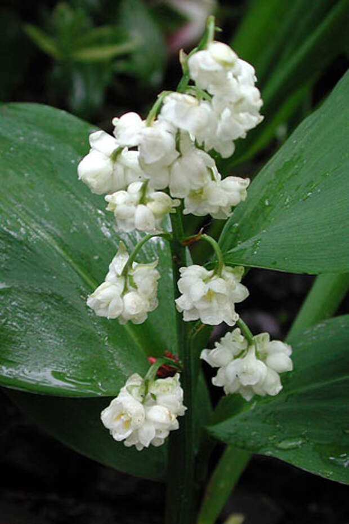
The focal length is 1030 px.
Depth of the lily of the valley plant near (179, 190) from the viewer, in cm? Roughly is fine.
15 cm.
